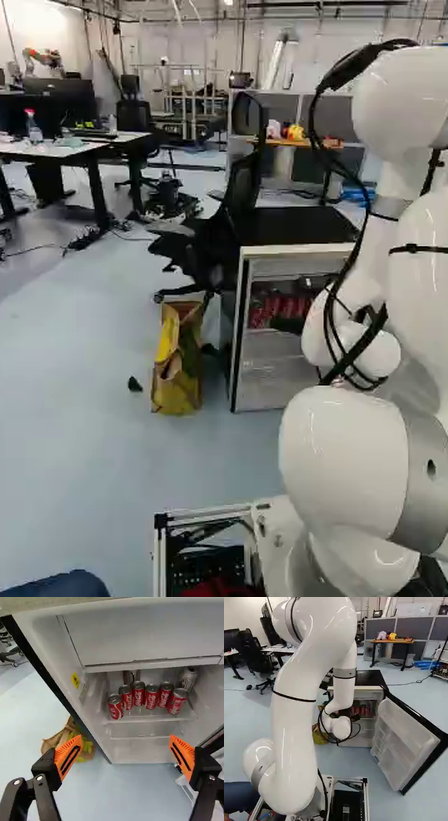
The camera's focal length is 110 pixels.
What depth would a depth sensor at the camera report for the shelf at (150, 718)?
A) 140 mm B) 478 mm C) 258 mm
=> B
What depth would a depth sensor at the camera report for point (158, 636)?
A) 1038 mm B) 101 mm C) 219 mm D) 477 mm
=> C
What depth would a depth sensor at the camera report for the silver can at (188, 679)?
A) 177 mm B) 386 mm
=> B
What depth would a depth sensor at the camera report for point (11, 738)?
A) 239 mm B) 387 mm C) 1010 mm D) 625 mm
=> C
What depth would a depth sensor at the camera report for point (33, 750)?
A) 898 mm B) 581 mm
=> A
